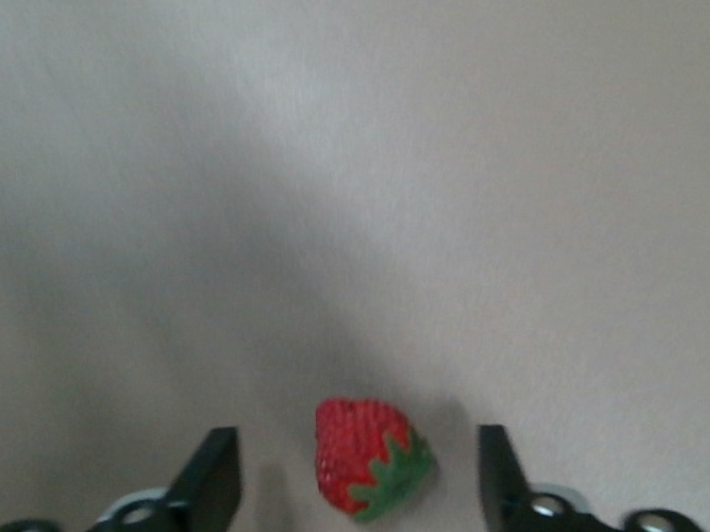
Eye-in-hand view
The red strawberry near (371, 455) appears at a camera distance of 150 millimetres.
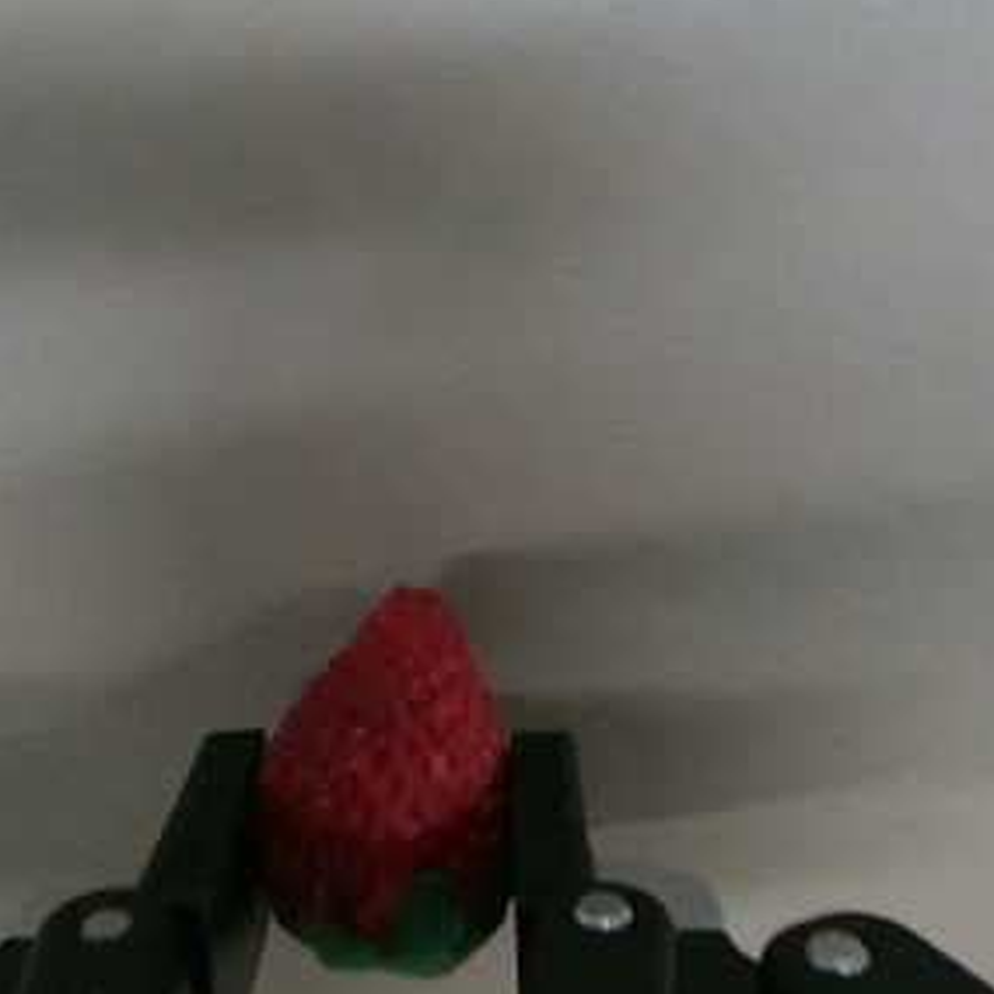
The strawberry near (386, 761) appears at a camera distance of 142 millimetres.
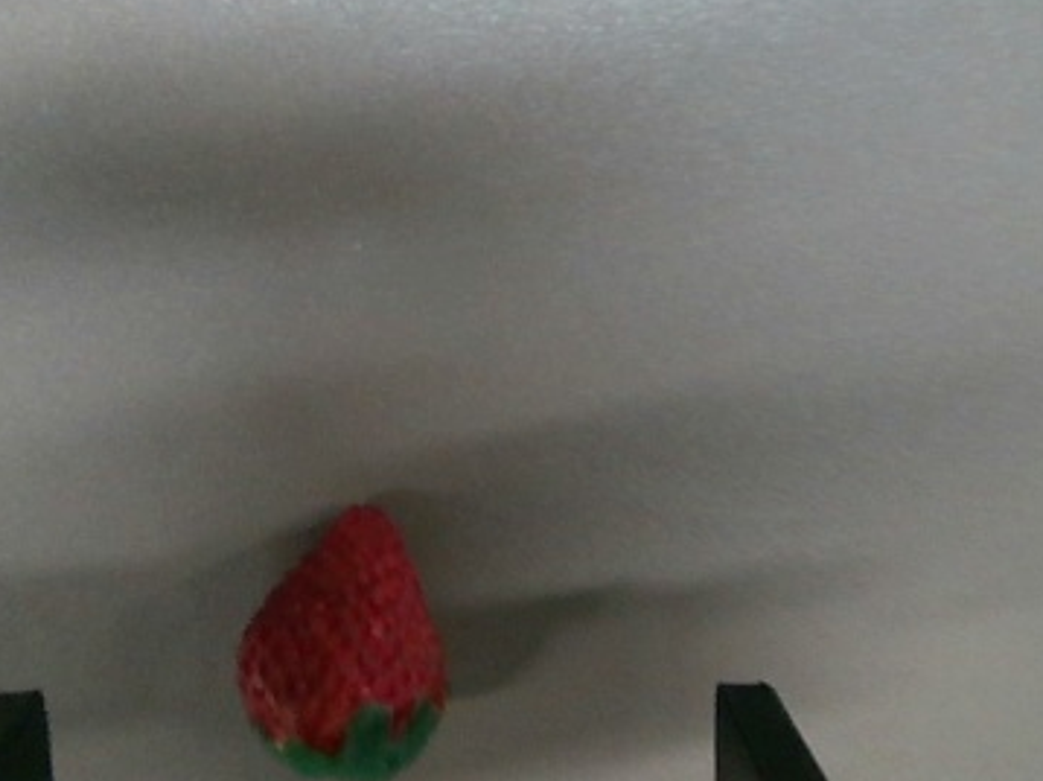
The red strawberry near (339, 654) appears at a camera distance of 162 millimetres.
